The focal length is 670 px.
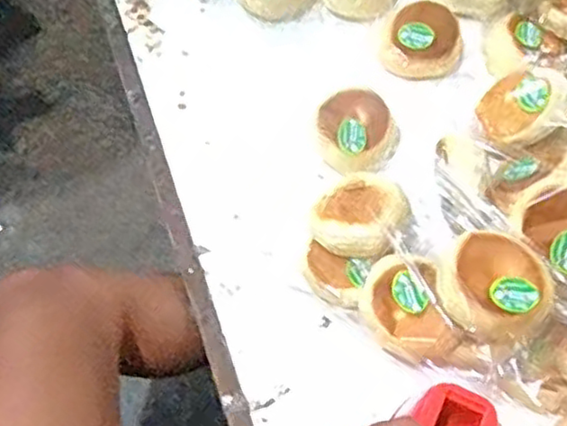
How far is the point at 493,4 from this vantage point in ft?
2.541

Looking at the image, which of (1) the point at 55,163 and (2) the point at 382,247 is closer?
(2) the point at 382,247

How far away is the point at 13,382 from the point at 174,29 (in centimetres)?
47.1

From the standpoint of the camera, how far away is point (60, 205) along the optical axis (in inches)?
40.07

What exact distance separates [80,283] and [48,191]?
1.646ft

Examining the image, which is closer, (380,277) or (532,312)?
(532,312)

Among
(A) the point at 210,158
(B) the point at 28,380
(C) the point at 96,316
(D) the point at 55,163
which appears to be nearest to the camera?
(B) the point at 28,380

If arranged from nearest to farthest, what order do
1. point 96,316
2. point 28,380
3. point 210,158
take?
point 28,380, point 96,316, point 210,158

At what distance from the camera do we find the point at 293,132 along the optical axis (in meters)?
0.760

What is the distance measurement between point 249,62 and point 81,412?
440 millimetres

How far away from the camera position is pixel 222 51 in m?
0.797

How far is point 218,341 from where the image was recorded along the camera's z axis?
0.640 metres

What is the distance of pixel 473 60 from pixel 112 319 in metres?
0.486

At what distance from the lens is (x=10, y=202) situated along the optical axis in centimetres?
104.5

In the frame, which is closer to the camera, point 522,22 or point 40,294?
point 40,294

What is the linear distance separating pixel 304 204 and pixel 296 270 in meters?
0.072

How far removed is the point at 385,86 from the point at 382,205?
0.182m

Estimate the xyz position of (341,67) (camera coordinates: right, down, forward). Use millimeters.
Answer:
(66, -165, 774)

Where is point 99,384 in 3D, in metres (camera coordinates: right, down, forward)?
(-0.155, 0.144, 0.557)

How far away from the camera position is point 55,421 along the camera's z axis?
1.681 ft

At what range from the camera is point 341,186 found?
679 mm

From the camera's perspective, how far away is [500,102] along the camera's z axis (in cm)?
70.0

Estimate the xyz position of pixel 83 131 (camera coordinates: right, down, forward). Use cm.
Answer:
(-32.5, -13.1, 108.3)
